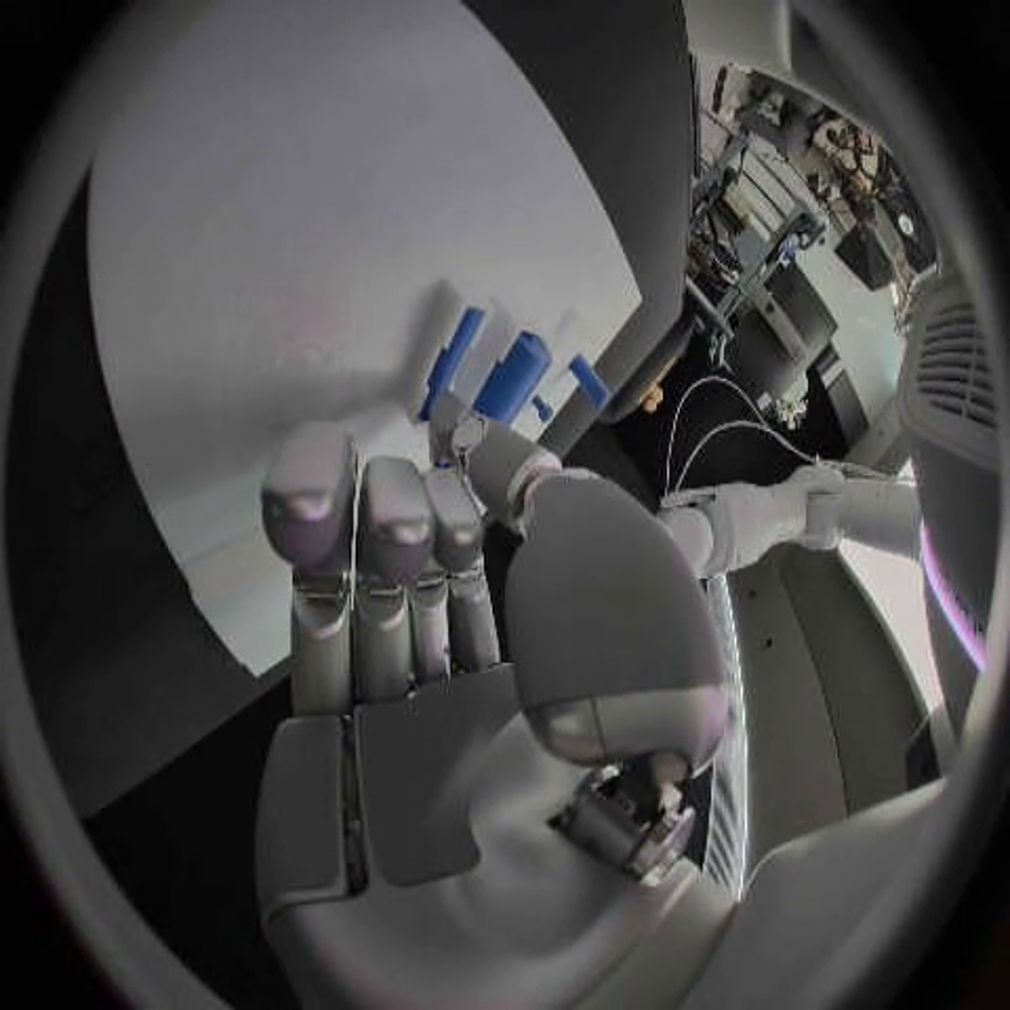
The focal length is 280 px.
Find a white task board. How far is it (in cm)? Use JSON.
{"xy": [295, 234], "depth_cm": 4.9}
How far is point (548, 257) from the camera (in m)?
0.125
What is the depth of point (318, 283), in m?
0.063
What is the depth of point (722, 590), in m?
2.492
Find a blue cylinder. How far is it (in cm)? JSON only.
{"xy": [510, 377], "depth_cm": 13.9}
